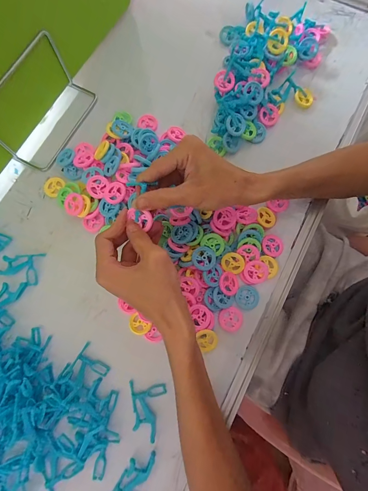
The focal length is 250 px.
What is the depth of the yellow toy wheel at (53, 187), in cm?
35.5
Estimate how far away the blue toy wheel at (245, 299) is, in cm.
32.1
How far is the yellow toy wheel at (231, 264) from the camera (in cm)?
32.2
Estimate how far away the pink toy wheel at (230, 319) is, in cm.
31.4
